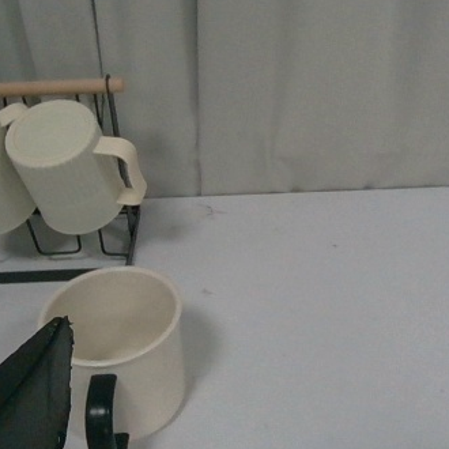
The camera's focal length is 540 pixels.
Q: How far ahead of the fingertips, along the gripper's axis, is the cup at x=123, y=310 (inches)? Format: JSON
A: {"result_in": 9.4}
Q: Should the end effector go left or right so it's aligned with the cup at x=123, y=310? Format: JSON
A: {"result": "left"}
